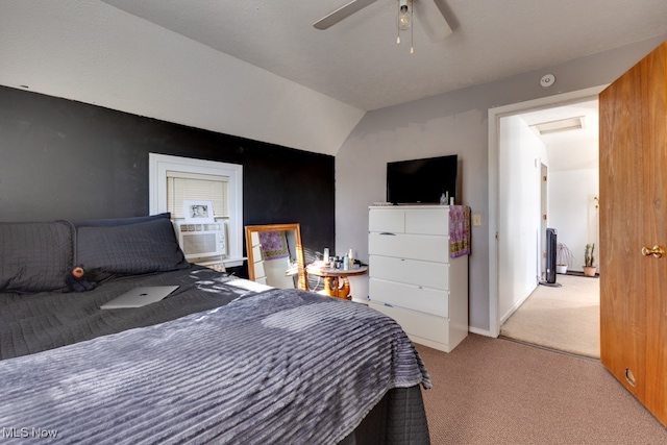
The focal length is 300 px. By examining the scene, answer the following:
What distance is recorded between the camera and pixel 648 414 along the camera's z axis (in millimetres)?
1673

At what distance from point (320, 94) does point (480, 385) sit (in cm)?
282

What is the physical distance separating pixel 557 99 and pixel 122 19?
10.2 feet

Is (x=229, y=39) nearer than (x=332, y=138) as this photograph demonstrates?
Yes

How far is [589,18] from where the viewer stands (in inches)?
71.9

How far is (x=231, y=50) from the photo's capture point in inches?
86.0

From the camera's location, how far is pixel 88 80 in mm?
1926

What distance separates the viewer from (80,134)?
6.63 ft

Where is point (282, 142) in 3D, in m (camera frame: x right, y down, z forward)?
(-0.55, -0.88, 3.25)

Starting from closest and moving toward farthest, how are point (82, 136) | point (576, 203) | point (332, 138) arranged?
point (82, 136)
point (332, 138)
point (576, 203)

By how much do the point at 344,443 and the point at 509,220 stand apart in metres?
2.90

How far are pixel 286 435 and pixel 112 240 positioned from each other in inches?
65.4

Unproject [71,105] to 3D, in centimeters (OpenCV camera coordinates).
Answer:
(-175, -78, 199)

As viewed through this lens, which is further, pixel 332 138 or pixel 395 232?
pixel 332 138

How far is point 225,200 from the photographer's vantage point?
2.85 m

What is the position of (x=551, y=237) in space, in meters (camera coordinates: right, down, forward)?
(3.34, 0.22, 4.56)

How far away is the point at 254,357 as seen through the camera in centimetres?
77

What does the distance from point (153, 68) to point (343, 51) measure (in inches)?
52.7

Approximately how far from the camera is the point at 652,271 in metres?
1.65

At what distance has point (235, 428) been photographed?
0.61m

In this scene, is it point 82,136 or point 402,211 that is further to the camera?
point 402,211

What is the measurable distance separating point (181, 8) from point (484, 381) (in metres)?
3.01

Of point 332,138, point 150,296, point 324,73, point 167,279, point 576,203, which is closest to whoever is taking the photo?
point 150,296
